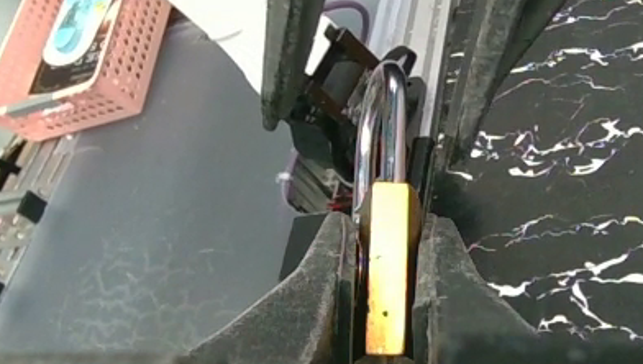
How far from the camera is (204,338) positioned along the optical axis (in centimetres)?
64.8

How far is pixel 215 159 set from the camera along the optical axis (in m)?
0.785

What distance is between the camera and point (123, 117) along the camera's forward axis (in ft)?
3.034

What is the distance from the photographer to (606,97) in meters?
0.558

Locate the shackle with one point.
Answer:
(381, 115)

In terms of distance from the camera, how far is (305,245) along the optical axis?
0.644 meters

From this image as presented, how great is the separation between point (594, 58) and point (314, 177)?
280 millimetres

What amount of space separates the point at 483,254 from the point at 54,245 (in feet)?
1.703

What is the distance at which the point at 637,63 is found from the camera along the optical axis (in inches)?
22.05

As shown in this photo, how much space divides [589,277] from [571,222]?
0.049 metres

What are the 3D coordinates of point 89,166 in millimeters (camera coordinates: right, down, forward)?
(-274, -20, 908)

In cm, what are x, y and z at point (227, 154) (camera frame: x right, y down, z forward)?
(-9.6, -3.0, 77.9)

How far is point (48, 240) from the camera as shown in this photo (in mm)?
860

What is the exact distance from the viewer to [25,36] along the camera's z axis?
3.323ft

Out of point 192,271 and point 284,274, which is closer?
point 284,274

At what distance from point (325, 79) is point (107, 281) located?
36.2cm

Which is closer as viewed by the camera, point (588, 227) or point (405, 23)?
point (588, 227)

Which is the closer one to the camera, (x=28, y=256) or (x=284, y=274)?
(x=284, y=274)
